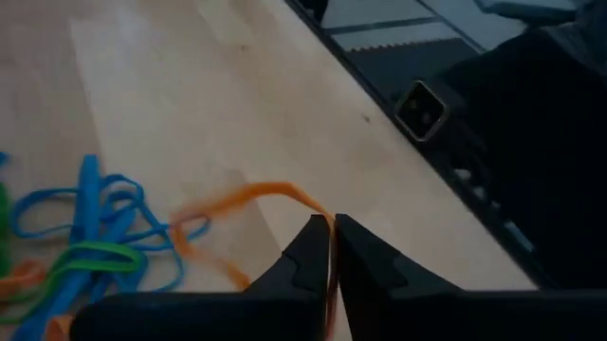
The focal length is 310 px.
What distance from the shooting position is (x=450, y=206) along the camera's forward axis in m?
0.258

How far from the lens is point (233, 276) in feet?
0.619

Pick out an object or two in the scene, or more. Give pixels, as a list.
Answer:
- orange band (318, 203)

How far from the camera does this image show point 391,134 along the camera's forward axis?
0.295m

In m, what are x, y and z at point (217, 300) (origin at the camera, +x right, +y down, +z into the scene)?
(-0.010, 0.014, 0.035)

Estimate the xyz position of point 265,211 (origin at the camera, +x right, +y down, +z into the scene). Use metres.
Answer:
(-0.029, 0.027, 0.219)

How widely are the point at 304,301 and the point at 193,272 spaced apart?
0.170 metres

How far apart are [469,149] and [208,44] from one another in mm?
275

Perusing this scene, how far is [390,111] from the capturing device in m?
0.309

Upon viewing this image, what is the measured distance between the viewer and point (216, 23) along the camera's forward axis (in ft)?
1.132

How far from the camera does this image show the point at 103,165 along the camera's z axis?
0.214 m

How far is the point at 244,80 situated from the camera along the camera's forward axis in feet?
0.976

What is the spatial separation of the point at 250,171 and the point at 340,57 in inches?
7.80

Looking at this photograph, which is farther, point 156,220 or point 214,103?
point 214,103

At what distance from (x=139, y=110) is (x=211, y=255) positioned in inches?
5.49

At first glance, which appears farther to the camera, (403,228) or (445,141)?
(445,141)

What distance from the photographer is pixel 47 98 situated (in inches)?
9.35

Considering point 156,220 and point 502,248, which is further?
point 502,248
